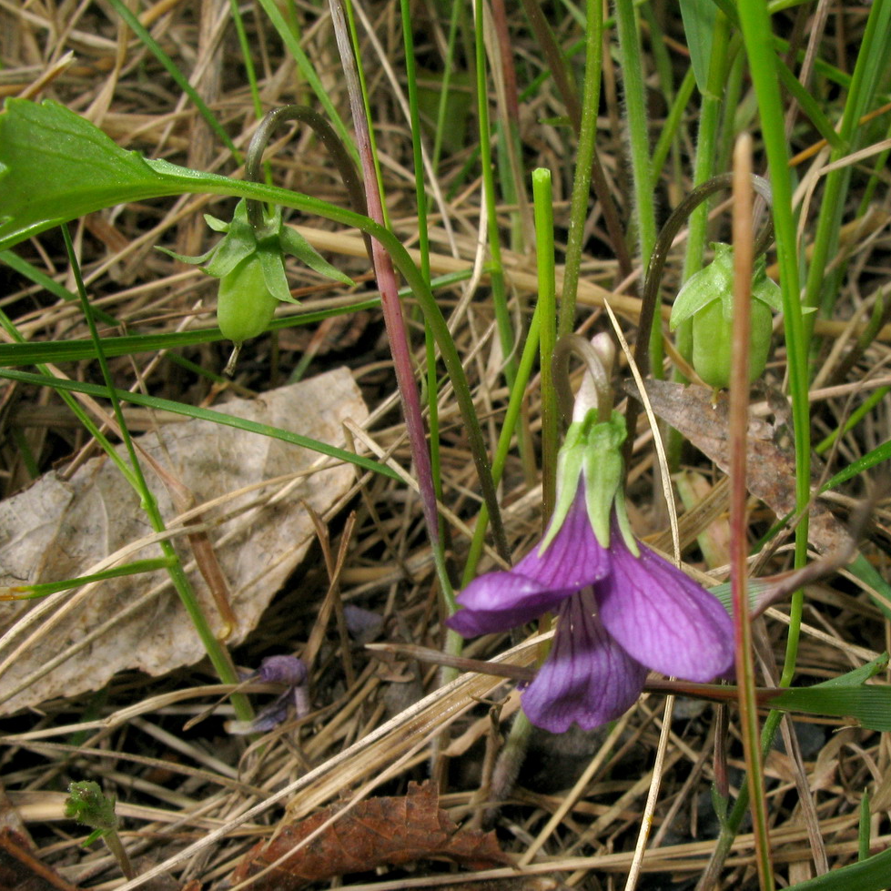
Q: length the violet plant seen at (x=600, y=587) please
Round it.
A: I'd say 2 cm.
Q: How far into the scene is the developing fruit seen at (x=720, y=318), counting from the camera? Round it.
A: Maybe 8 cm.
